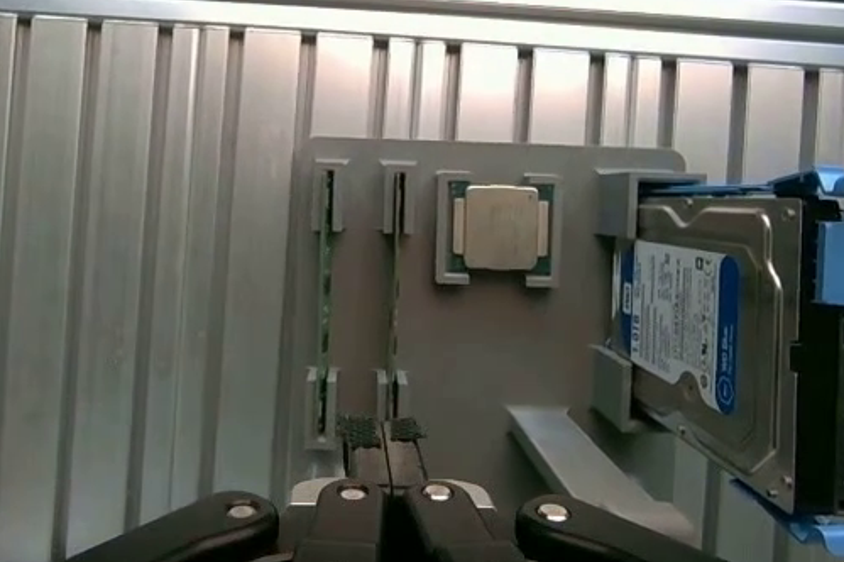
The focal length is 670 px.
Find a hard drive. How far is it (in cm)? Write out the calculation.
Location: (745, 363)
Endpoints: (734, 475), (741, 197)
Size in pixels = √((741 − 734)² + (475 − 197)²) = 278 px
Physical size ≈ 10.0 cm
Depth = focal length × physical size ÷ size in pixels = 670 × 10.0 ÷ 278 = 24.1 cm
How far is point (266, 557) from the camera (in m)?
0.098
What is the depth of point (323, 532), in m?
0.093
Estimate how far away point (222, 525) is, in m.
0.096
